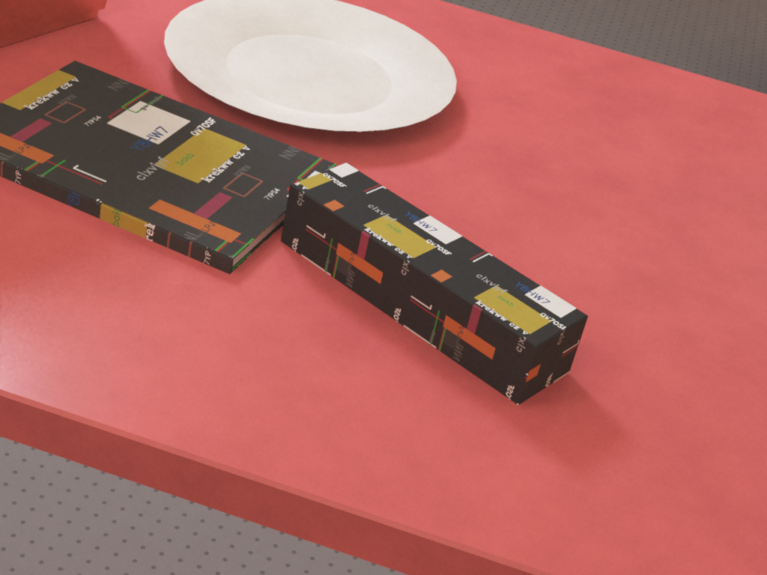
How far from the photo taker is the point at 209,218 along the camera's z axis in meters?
0.80

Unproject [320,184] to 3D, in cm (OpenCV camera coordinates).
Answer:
(-3.6, -5.9, 79.4)

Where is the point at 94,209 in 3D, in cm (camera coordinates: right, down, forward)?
(-16.5, -4.5, 79.5)

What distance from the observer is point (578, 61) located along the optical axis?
1.10 meters

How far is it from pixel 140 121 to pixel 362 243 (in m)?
0.20

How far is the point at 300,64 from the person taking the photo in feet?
3.26

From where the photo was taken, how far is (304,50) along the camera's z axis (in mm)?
1013

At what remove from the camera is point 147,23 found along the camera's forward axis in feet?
3.32

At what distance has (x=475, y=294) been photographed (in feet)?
2.40

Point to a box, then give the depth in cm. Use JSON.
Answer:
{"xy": [434, 281], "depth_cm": 73.8}

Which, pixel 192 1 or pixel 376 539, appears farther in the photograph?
pixel 192 1

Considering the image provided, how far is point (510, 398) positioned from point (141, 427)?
0.19 meters

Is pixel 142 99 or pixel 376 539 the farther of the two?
pixel 142 99

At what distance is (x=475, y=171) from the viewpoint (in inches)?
36.34

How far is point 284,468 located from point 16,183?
27.0 centimetres

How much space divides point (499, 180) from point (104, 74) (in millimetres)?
269

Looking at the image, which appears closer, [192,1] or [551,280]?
[551,280]

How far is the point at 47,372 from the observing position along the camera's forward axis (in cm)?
68.1
